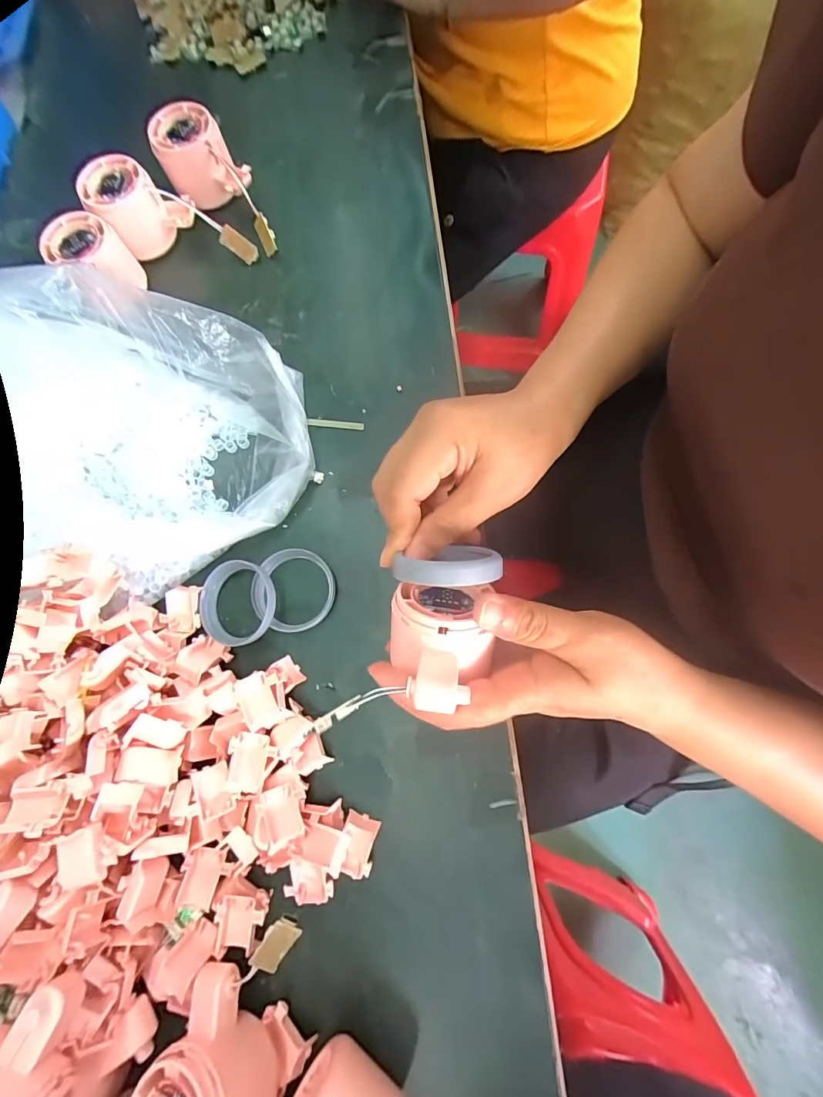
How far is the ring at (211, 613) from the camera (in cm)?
30.6
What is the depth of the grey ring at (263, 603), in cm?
31.2
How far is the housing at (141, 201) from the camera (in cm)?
38.1
